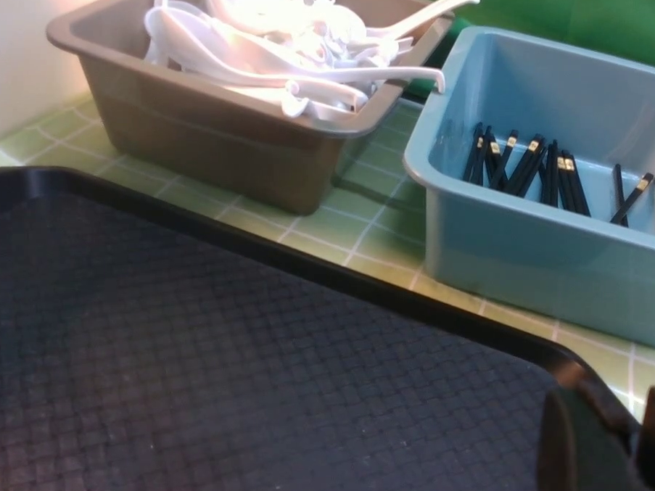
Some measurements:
Is the surface at (534, 347) nearer the camera than the surface at (249, 473), or is it the reverse?
Answer: the surface at (249, 473)
What distance is the surface at (194, 386) from the camera at (millimeters)? A rough figure will do. Spell it out.
Answer: three hundred thirty-nine millimetres
Need to know the nearer one: the surface at (12, 333) or the surface at (147, 243).
Answer: the surface at (12, 333)
distance camera the surface at (106, 304)
In millimeters, please. A rough figure will do. Spell it out.
Answer: three hundred seventy-nine millimetres
At what distance from the camera does the surface at (462, 431) appear (millimeters)? A rough figure will do. Spell it out.
Answer: three hundred thirty-five millimetres
How far apart, point to point, are the surface at (462, 431) and the surface at (249, 473) (millimeters)? A rough figure will do. Spell it out.
Answer: one hundred ten millimetres
Quick check: how far is the surface at (147, 243) from the surface at (106, 304) (millimeters)? A rough figure will do. Spell it out.
Answer: fifty-nine millimetres
